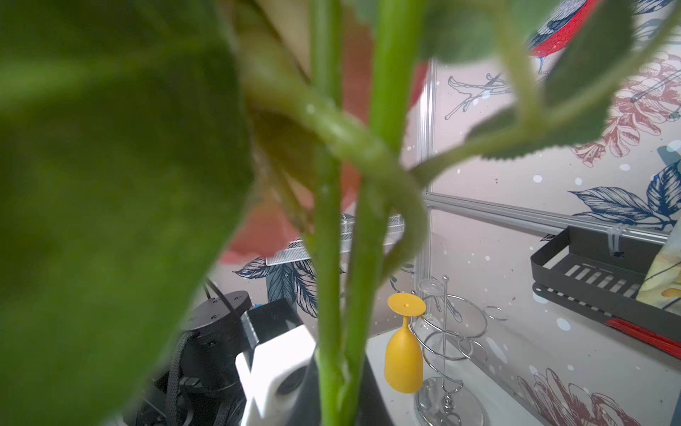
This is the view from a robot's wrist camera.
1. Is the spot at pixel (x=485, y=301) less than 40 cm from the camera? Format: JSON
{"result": false}
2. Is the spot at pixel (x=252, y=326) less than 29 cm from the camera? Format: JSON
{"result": true}
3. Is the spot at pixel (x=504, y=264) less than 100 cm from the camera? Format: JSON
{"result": true}
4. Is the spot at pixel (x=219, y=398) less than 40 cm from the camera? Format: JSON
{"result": true}
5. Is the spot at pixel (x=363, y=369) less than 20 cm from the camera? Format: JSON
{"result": true}
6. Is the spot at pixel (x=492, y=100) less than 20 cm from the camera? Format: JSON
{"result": false}
